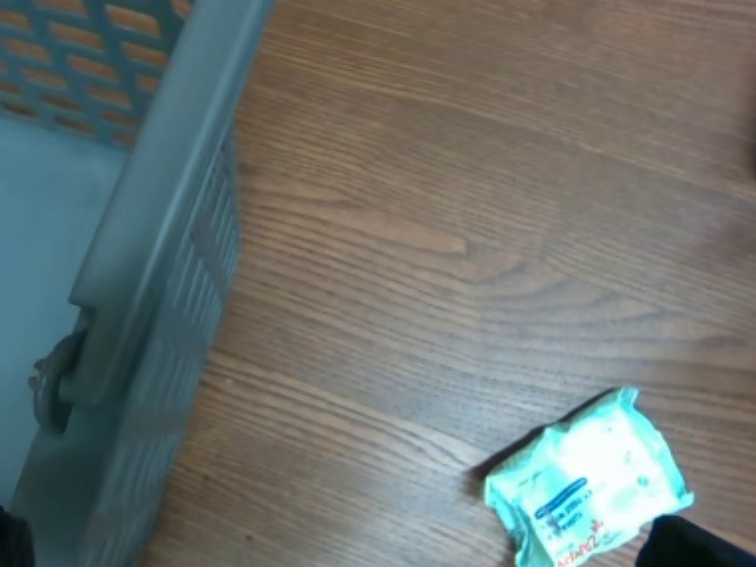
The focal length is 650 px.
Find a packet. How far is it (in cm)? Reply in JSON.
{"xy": [588, 482], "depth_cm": 36.7}
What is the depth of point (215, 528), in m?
0.386
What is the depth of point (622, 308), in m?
0.408
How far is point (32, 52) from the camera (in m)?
0.321
